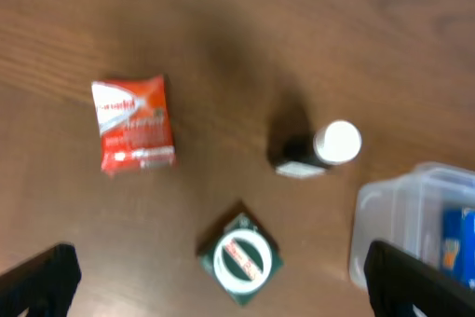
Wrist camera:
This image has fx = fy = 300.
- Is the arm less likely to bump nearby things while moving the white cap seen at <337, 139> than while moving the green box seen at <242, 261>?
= yes
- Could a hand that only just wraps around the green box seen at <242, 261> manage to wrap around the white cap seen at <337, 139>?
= yes
